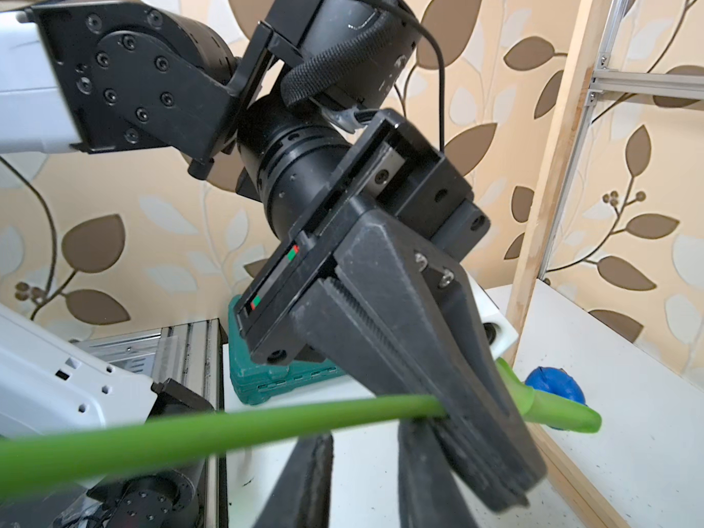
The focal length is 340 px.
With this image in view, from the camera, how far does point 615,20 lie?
1.948 feet

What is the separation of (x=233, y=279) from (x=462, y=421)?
0.576 metres

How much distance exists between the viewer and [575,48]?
11.37 inches

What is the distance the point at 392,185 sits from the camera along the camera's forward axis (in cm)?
13.1

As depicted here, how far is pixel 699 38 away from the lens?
0.500 metres

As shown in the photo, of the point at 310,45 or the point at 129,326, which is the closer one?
the point at 310,45

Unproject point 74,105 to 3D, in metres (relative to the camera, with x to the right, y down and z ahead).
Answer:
(-0.133, -0.071, 0.164)

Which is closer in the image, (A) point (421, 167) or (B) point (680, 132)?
(A) point (421, 167)

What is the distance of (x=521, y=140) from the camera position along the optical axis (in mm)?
681

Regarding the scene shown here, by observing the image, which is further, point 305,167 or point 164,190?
point 164,190

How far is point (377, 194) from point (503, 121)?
636 millimetres

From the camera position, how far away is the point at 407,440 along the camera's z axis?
0.087 meters

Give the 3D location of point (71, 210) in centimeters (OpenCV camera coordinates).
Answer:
(-39.9, -7.3, 49.6)

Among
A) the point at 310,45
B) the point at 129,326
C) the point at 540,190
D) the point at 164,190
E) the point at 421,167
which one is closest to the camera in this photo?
the point at 421,167

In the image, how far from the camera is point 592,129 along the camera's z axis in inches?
26.83

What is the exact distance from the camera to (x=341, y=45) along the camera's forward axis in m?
0.148

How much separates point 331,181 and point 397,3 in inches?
3.40

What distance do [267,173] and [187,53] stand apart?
2.47 inches

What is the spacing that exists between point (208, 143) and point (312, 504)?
0.498 feet

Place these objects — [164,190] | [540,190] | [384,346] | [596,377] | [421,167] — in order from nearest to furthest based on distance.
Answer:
[384,346]
[421,167]
[540,190]
[164,190]
[596,377]

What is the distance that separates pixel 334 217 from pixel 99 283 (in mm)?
591

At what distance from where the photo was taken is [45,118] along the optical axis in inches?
6.57

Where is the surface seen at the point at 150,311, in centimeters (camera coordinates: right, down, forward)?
(-34.3, 7.4, 60.1)
